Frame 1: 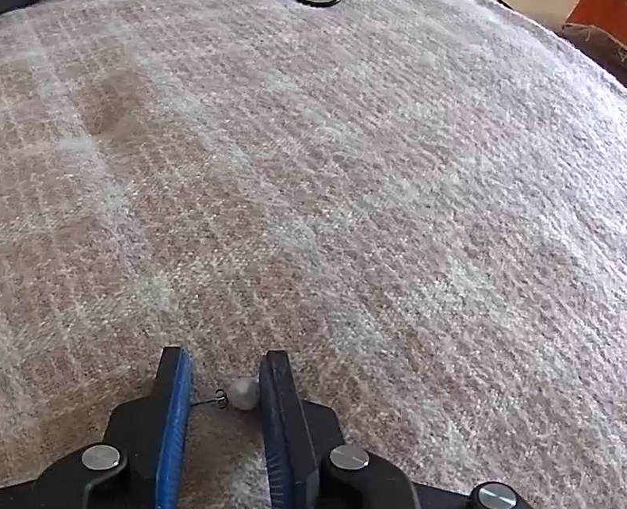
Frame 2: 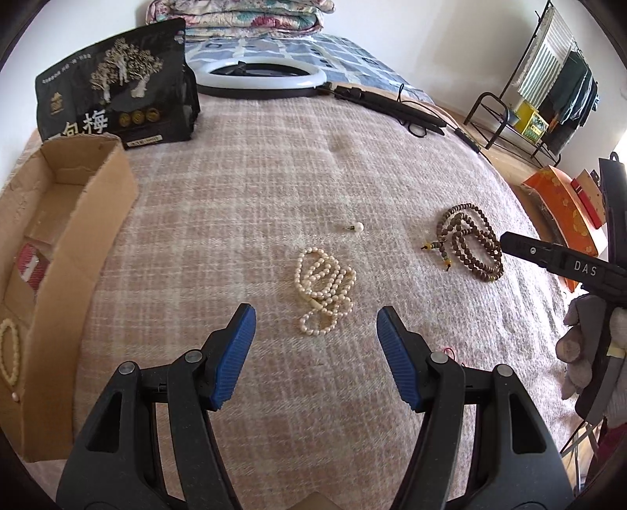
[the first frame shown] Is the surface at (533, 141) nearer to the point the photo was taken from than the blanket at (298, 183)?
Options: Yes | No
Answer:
No
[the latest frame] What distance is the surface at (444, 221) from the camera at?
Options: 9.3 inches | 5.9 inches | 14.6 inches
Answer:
9.3 inches
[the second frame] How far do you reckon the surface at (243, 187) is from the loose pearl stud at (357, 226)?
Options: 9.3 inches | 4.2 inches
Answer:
4.2 inches
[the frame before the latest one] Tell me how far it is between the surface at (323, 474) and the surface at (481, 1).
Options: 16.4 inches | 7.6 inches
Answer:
16.4 inches
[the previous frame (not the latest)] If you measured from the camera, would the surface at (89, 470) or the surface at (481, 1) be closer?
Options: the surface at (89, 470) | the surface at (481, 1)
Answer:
the surface at (89, 470)
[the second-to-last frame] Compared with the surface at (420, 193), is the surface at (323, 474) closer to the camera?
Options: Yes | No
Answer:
Yes
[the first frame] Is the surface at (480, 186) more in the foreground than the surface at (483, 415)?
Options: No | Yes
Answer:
No
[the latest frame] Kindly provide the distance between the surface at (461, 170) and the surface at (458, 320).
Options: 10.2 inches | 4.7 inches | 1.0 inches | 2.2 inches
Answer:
10.2 inches
